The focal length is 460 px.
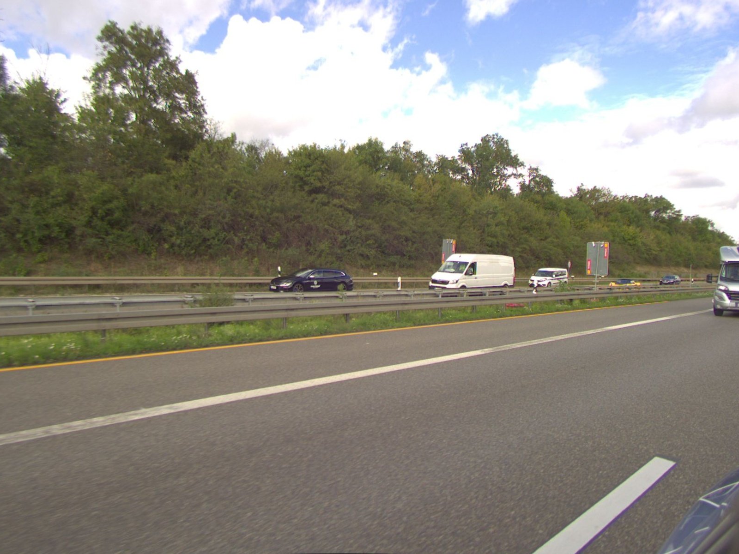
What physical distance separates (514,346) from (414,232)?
98.9 ft

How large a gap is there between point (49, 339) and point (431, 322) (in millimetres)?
9548

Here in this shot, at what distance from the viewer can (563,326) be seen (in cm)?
1330

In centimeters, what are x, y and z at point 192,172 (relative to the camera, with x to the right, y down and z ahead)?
(-1175, -669, 2984)

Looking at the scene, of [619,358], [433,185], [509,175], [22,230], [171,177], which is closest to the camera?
[619,358]

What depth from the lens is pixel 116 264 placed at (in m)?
22.6

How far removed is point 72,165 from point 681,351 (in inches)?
1028

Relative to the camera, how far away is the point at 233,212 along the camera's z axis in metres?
28.3

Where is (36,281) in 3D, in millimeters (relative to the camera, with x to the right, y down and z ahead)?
(-13745, 177, 18208)

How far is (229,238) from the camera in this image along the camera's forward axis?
2823 centimetres

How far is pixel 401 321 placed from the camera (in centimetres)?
1319

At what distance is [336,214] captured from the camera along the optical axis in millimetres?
34734

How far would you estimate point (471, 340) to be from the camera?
10.2 metres

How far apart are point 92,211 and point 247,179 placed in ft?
29.8

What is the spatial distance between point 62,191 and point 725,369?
2565cm

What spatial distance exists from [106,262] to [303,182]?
54.6 ft

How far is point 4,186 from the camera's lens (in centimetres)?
2061

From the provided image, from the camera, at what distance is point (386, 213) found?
38.7 meters

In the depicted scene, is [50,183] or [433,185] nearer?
[50,183]

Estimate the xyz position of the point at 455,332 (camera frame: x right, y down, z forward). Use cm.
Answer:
(214, 133, 1157)

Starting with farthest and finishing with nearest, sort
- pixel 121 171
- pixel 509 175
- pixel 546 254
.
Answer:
pixel 509 175 → pixel 546 254 → pixel 121 171

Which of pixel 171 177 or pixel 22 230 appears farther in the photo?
pixel 171 177

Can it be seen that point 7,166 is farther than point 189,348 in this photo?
Yes
